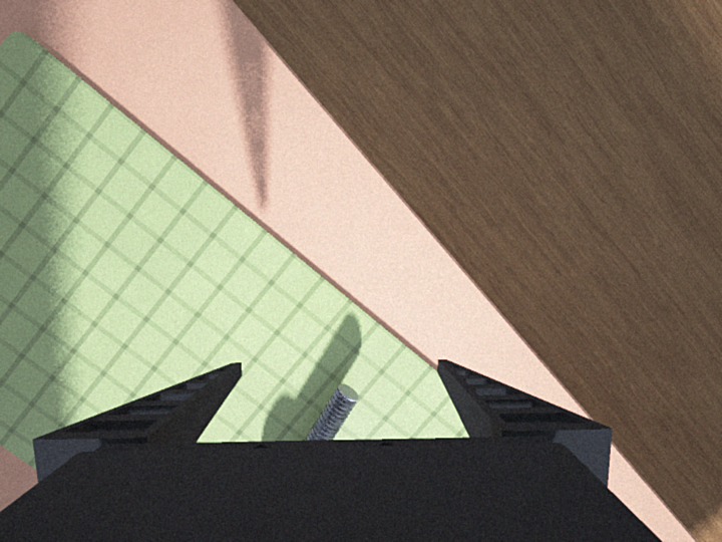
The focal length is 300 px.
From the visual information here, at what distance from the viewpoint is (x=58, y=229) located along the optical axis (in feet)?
0.626

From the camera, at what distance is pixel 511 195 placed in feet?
2.976

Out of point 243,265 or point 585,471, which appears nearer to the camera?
point 585,471

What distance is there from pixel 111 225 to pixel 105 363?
0.092m

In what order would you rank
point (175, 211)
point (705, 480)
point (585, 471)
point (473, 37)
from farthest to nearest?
point (705, 480) → point (473, 37) → point (175, 211) → point (585, 471)

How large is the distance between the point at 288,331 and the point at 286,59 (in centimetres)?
93.5

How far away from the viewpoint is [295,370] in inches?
7.99

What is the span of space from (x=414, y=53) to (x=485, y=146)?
13.20 inches

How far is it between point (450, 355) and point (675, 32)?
4.324 ft

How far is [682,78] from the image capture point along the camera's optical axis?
885 millimetres

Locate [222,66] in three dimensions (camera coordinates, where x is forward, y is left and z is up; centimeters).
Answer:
(18.5, 8.6, 12.6)

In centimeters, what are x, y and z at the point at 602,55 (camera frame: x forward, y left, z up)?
(87.4, -70.4, 62.8)

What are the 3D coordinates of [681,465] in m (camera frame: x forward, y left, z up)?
(1.006, -1.076, -0.652)

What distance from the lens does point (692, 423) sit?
39.05 inches

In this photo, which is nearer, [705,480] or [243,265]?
[243,265]

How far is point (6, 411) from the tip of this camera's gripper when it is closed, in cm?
23.5

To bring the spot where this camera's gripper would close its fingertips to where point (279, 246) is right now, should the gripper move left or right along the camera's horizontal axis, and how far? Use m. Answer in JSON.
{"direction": "left", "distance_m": 0.042}

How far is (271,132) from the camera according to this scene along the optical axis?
190mm

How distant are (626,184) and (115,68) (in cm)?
121.1

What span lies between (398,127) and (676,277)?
3.244 ft

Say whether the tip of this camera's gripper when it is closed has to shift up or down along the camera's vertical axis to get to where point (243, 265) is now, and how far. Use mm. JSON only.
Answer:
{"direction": "up", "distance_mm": 55}

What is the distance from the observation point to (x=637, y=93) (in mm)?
886

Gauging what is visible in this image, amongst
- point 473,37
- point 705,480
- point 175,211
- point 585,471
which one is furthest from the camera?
point 705,480

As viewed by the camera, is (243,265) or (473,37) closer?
(243,265)

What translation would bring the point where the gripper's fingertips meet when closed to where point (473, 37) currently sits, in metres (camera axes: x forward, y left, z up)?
(0.702, -0.336, 0.722)

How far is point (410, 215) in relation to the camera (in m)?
0.197

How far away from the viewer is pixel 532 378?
0.209 metres
